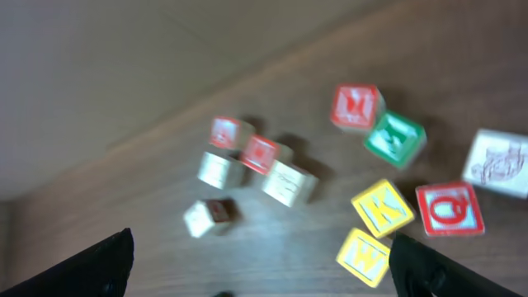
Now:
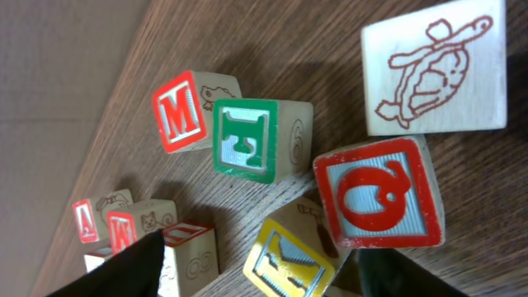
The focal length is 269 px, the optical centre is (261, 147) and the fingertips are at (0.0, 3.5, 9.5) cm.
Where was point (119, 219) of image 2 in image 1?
[264, 143]
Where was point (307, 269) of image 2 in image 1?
[394, 212]
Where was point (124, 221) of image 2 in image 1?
[271, 147]
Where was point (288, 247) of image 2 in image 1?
[389, 198]
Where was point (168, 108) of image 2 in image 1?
[348, 97]
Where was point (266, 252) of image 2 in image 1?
[373, 196]
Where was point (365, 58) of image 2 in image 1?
[476, 142]
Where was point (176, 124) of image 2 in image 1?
[348, 108]
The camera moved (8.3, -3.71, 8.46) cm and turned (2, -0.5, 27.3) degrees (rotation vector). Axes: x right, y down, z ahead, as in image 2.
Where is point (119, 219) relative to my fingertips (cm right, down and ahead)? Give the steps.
In image 1: (264, 143)
Lens distortion: small
Corrected for the turn = (264, 143) rotated by (-2, 0.5, -27.3) degrees = (266, 151)
Shift in x = 266 - 119 = 147 px
Pixels from centre = 266 - 261 = 5 px
Depth = (focal length * move right - pixels from centre * move ahead) / shift = (269 * 8.3 - 5 * 8.46) / 147 = (2232.7 - 42.3) / 147 = 2190.4 / 147 = 14.9 cm
Right of the camera = (x - centre x) * depth / focal length = (119 - 261) * 14.9 / 269 = -7.9 cm
Down from the camera = (y - centre y) * depth / focal length = (219 - 147) * 14.9 / 269 = 4.0 cm
From the fingertips = (right, down, depth) - fingertips = (-7.9, 4.0, 14.9) - (0.0, 3.5, 9.5) = (-7.9, 0.5, 5.4) cm
Between the fingers? no
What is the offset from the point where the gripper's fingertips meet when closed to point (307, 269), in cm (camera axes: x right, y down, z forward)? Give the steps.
In image 1: (394, 212)
Lens distortion: small
Corrected for the turn = (394, 212) rotated by (-2, 0.5, -27.3) degrees = (415, 152)
Shift in y = 152 - 269 = -117 px
Pixels from centre = 152 - 147 = 5 px
Depth = (focal length * move down - pixels from centre * move ahead) / shift = (269 * (-3.71) - 5 * 8.46) / (-117) = (-997.99 - 42.3) / (-117) = -1040.29 / (-117) = 8.9 cm
Right of the camera = (x - centre x) * depth / focal length = (307 - 261) * 8.9 / 269 = 1.5 cm
Down from the camera = (y - centre y) * depth / focal length = (269 - 147) * 8.9 / 269 = 4.0 cm
From the fingertips = (right, down, depth) - fingertips = (1.5, 4.0, 8.9) - (0.0, 3.5, 9.5) = (1.5, 0.5, -0.6) cm
Between the fingers? yes
